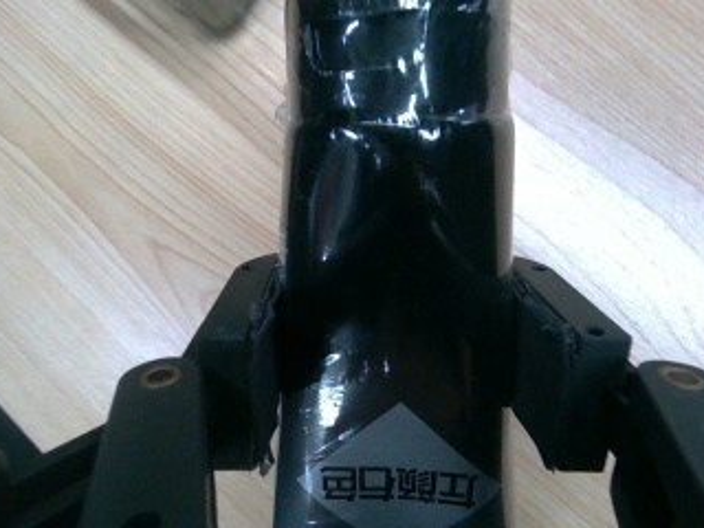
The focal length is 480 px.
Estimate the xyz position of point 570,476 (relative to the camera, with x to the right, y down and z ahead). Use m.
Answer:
(0.073, 0.071, 0.158)

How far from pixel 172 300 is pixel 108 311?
29 mm

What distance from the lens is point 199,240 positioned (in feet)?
0.606

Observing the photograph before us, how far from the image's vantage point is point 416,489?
0.256 feet

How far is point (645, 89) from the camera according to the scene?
15.3 centimetres

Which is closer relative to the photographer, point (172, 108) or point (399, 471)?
point (399, 471)

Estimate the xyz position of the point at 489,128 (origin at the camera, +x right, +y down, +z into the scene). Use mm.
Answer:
(22, -21, 76)

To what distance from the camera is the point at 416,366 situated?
0.254 ft

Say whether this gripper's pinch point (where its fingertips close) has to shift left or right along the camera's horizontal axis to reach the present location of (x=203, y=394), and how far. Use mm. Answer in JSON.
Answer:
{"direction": "left", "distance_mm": 28}

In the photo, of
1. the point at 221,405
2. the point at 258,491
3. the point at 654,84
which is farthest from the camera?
the point at 258,491

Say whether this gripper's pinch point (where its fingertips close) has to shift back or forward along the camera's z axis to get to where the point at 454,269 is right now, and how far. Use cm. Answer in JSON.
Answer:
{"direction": "back", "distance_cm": 3.6}

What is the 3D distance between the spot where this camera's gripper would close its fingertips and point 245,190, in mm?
91

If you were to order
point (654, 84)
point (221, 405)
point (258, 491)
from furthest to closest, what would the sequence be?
1. point (258, 491)
2. point (654, 84)
3. point (221, 405)

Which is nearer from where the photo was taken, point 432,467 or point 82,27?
point 432,467

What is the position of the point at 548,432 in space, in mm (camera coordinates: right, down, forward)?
(31, 27, 76)

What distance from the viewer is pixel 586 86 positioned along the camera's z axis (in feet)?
0.514

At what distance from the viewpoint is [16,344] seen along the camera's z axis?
202 millimetres

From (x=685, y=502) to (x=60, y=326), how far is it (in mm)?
215

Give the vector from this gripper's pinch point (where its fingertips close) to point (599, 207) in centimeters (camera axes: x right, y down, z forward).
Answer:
(7.3, -2.5, 4.3)

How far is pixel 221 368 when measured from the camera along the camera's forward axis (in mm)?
70

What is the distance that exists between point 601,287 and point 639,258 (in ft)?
0.048

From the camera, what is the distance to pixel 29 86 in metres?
0.201

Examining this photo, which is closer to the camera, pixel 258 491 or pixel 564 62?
pixel 564 62

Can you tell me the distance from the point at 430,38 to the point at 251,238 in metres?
0.122

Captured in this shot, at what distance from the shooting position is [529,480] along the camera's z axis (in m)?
0.161

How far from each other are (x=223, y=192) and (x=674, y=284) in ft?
0.520
